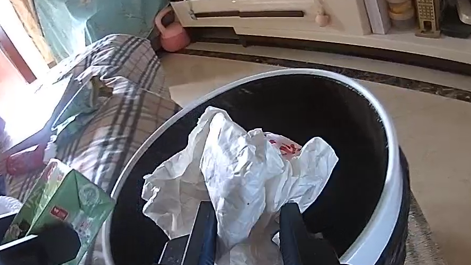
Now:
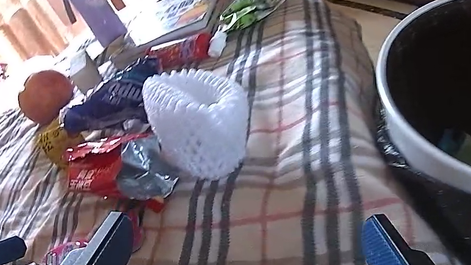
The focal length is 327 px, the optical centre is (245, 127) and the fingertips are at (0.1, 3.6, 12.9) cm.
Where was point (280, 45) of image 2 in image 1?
[83, 157]
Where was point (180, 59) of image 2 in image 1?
[24, 168]
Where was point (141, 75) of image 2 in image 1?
out of view
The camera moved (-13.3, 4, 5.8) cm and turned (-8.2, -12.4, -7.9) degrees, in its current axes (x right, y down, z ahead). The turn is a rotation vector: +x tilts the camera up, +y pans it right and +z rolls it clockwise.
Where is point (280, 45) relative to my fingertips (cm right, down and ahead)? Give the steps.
Same point in image 1: (83, 157)
Lens distortion: too large to triangulate
Estimated depth ≈ 29.2 cm
Right of the camera ≈ 3.3 cm
Down from the camera ≈ -7.5 cm
From the fingertips = (right, down, depth) − fingertips = (3.3, -7.5, 29.2) − (0.1, 3.6, 12.9) = (3.2, -11.1, 16.3) cm
Between the fingers? no
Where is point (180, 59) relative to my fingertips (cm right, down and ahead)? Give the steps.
Same point in image 1: (24, 168)
Lens distortion: too large to triangulate
Estimated depth ≈ 35.7 cm
Right of the camera ≈ -7.2 cm
Down from the camera ≈ -7.7 cm
From the fingertips = (right, down, depth) − fingertips = (-7.2, -7.7, 35.7) − (0.1, 3.6, 12.9) = (-7.3, -11.3, 22.8) cm
Between the fingers? no
